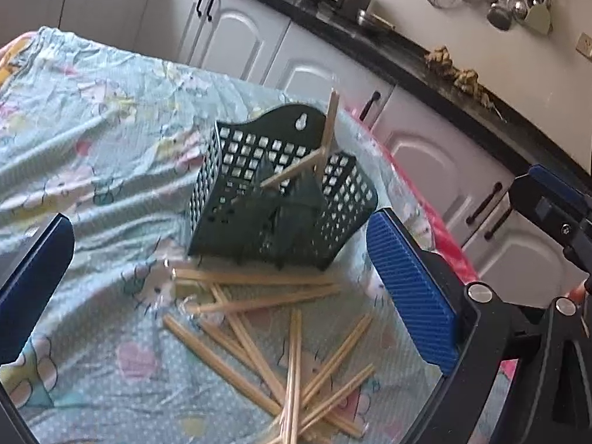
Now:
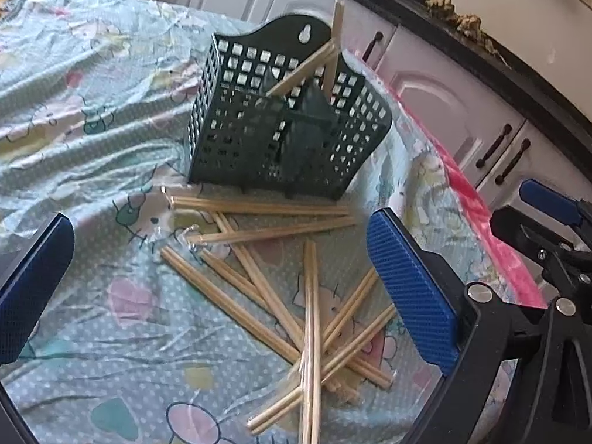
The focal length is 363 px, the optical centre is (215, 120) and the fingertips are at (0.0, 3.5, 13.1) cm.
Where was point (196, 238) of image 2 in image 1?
[194, 309]
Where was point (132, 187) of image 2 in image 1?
[138, 259]
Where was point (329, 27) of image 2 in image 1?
[324, 115]
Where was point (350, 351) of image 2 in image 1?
[327, 406]
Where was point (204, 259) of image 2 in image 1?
[201, 325]
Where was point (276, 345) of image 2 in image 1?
[261, 401]
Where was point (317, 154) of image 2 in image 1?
[307, 231]
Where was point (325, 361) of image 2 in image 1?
[303, 414]
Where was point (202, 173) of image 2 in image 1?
[201, 246]
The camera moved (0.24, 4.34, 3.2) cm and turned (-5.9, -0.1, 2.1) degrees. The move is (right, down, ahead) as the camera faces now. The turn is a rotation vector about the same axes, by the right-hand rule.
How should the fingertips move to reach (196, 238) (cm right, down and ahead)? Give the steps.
Same point in image 1: (194, 309)
Lens distortion: too large to triangulate
Depth ≈ 28.4 cm
Right of the camera ≈ -1.5 cm
Down from the camera ≈ 9.7 cm
Offset = (right, down, depth) − fingertips = (-1.5, 9.7, 28.4) − (0.0, 3.5, 13.1) = (-1.5, 6.2, 15.3) cm
Between the fingers? no
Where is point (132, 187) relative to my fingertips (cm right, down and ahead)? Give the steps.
Same point in image 1: (138, 259)
Lens distortion: too large to triangulate
Depth ≈ 30.8 cm
Right of the camera ≈ -7.2 cm
Down from the camera ≈ 5.9 cm
Offset = (right, down, depth) − fingertips = (-7.2, 5.9, 30.8) − (0.0, 3.5, 13.1) = (-7.2, 2.4, 17.7) cm
Between the fingers? no
